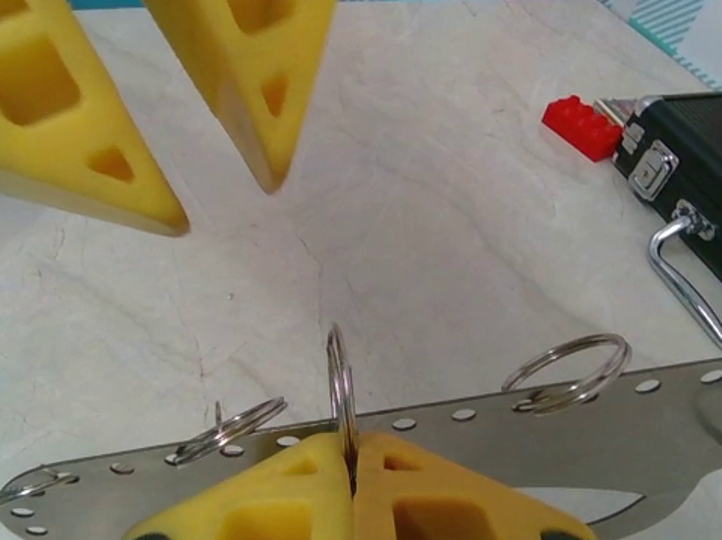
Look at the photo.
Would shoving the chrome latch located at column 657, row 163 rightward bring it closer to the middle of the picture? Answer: no
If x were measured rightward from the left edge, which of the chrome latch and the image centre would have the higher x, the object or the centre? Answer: the object
